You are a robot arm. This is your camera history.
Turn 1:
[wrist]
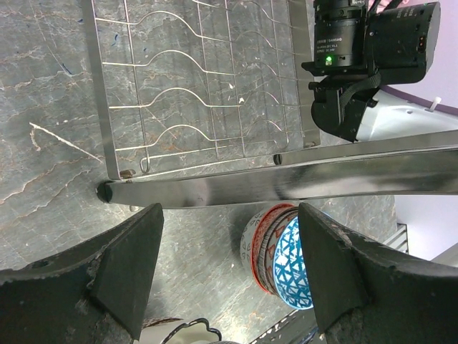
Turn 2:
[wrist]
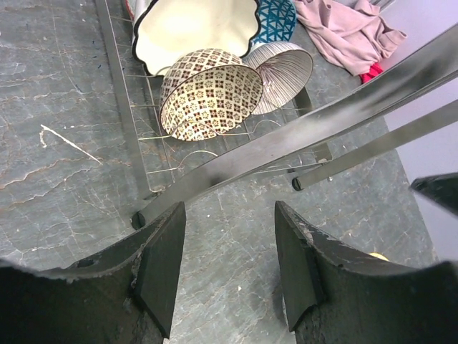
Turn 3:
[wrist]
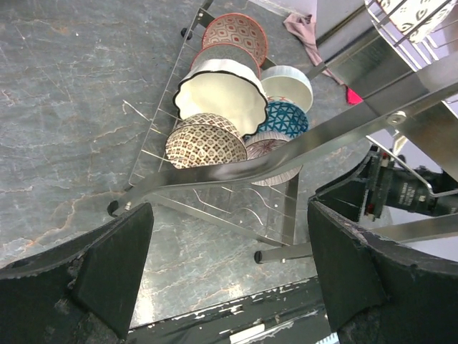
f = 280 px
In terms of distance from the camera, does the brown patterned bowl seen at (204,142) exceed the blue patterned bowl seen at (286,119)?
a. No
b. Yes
a.
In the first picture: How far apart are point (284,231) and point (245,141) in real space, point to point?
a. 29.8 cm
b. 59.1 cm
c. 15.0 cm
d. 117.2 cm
c.
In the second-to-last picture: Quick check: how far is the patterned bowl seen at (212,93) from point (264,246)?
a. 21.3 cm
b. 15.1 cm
a.
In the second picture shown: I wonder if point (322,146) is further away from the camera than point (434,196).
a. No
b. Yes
b.
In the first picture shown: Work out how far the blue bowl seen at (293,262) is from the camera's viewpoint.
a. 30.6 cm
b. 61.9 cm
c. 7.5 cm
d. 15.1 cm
a.
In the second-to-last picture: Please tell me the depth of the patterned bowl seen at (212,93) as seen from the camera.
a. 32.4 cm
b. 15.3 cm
a.
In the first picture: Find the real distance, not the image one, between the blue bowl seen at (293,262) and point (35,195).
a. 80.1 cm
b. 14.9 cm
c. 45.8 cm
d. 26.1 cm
d.
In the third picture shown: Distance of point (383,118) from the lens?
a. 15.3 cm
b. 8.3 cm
a.
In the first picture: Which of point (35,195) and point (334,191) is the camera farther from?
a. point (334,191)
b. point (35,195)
b.
